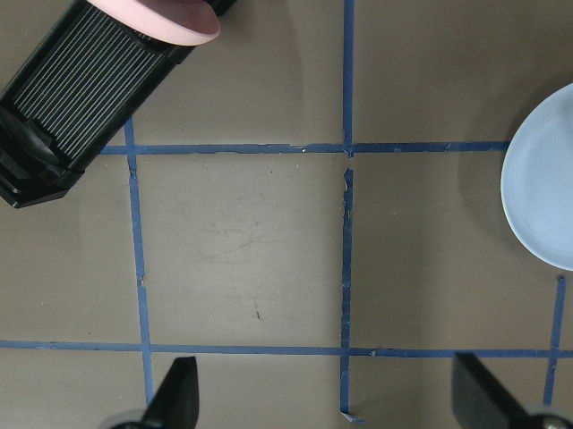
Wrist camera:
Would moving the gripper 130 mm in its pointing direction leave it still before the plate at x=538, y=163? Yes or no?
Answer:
Yes
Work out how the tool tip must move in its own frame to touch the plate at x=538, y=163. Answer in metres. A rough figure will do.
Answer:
right by 0.25 / up by 0.08 / forward by 0.29
